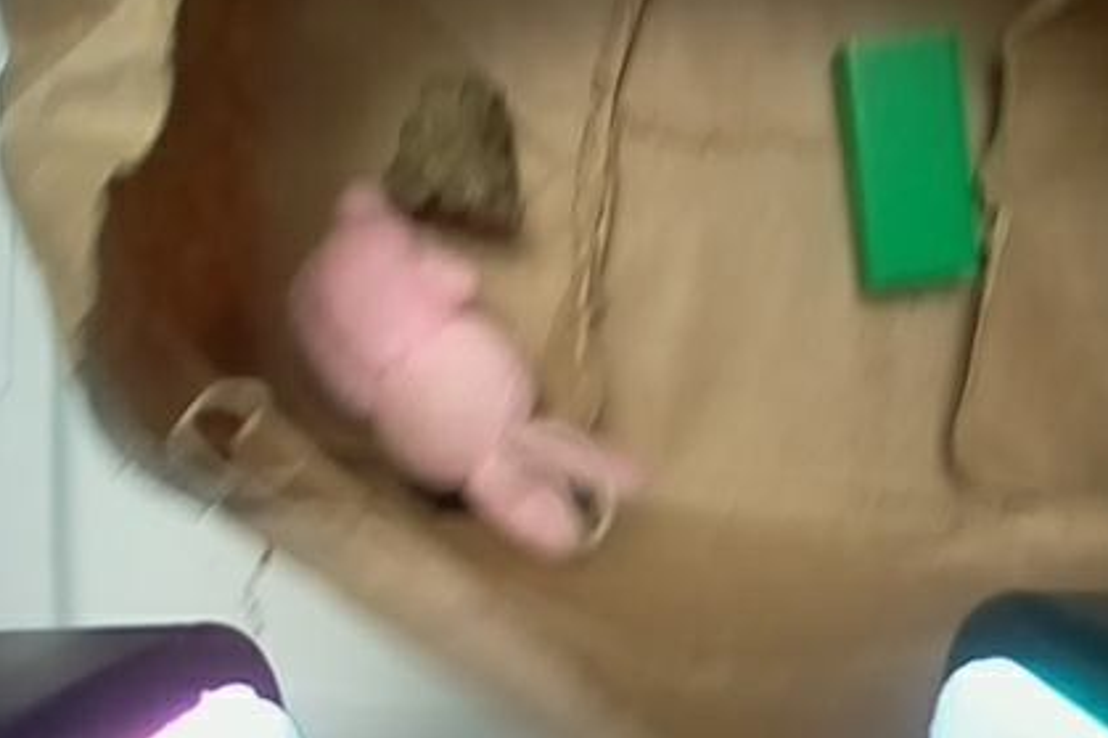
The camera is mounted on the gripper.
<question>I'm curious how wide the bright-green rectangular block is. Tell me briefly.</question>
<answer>Side to side, the width of the bright-green rectangular block is about 1.2 inches.</answer>
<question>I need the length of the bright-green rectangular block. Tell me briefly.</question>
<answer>In real life, the bright-green rectangular block is about 2.5 inches long.</answer>
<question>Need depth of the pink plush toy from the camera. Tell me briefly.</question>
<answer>Measured from the camera, the pink plush toy is 7.5 inches away.</answer>
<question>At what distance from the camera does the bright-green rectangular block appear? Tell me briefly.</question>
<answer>The distance between the lens and the bright-green rectangular block is 8.6 inches.</answer>
